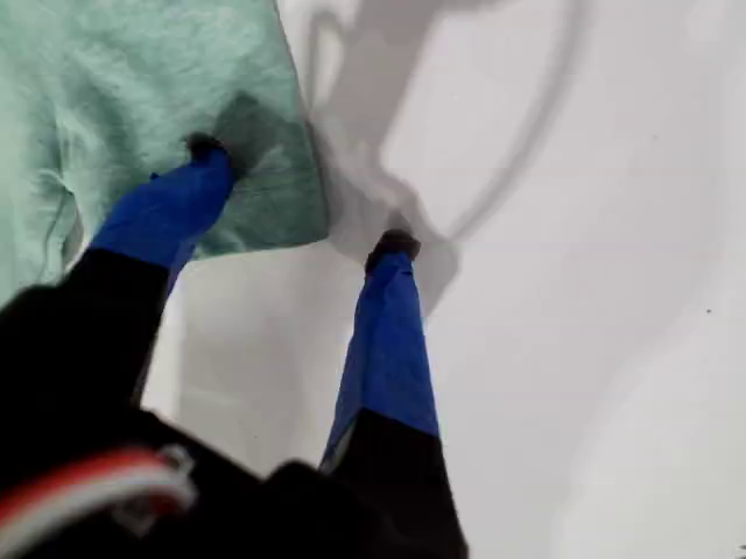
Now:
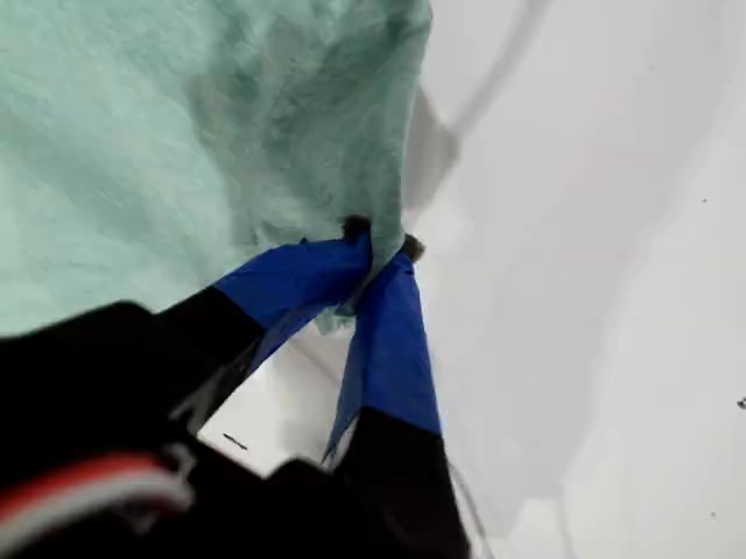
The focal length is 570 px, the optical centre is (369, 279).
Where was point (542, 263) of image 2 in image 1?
[453, 344]
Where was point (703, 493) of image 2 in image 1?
out of view
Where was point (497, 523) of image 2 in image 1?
out of view
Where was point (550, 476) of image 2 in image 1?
out of view
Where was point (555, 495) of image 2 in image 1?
out of view
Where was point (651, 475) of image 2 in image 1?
out of view
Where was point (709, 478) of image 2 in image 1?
out of view
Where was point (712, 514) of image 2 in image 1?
out of view
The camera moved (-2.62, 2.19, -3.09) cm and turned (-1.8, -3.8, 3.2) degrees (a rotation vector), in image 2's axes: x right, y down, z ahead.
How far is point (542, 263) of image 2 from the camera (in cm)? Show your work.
Same point in image 1: (453, 344)
Lens distortion: small
Corrected for the turn = (453, 344) rotated by (1.8, 3.8, -3.2) degrees = (495, 321)
Disparity in y = 321 - 263 = 58 px
Pixels from centre = 321 - 279 = 42 px
Depth = (focal length * move down - pixels from centre * move ahead) / disparity = (570 * 2.19 - 42 * (-3.09)) / 58 = (1248.3 - (-129.78)) / 58 = 1378.08 / 58 = 23.8 cm
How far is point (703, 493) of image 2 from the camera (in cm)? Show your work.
Same point in image 1: out of view, so can't triangulate
Estimated depth ≈ 27.2 cm
